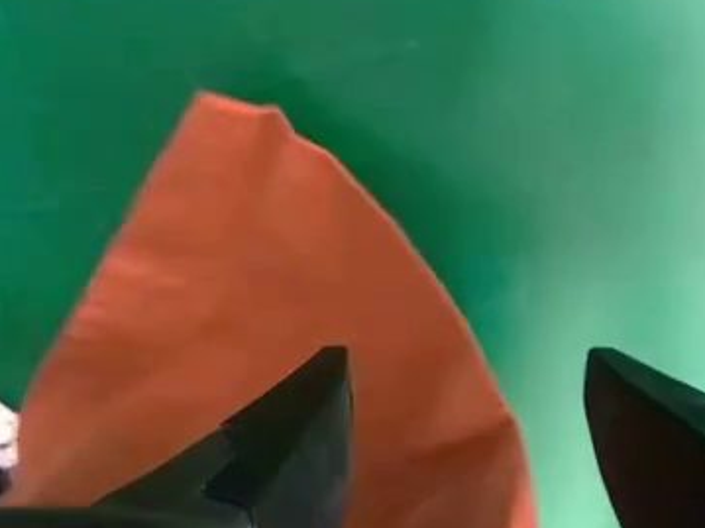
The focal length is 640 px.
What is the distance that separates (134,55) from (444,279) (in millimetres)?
106

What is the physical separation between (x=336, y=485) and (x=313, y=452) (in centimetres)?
1.7

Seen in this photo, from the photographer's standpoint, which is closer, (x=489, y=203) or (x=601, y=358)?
(x=601, y=358)

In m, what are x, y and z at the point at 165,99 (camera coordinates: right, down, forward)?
(-0.051, -0.046, 0.180)

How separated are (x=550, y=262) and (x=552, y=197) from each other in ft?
0.069

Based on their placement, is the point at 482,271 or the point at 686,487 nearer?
the point at 686,487

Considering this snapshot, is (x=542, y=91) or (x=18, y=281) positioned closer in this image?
(x=542, y=91)

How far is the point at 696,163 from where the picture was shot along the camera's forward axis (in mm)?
150

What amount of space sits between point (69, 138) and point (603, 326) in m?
0.169

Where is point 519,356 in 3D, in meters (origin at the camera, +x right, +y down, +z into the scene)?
(0.054, 0.030, 0.199)

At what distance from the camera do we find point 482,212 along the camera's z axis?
0.569ft

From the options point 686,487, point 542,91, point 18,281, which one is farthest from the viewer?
point 18,281

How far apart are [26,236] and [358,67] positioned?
13.7cm

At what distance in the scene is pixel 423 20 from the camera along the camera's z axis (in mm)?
150

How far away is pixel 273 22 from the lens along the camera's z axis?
0.525ft

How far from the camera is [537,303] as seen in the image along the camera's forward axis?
0.609 feet

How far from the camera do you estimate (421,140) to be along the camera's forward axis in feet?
0.547

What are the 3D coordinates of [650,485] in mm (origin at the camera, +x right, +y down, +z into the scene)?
(40, 30, 81)

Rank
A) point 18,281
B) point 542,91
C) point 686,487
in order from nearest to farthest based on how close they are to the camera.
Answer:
point 686,487
point 542,91
point 18,281

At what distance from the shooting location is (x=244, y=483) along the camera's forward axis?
0.207 ft

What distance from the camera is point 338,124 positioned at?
6.70 inches

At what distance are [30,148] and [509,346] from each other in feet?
0.526

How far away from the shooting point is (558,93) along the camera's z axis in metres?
0.150
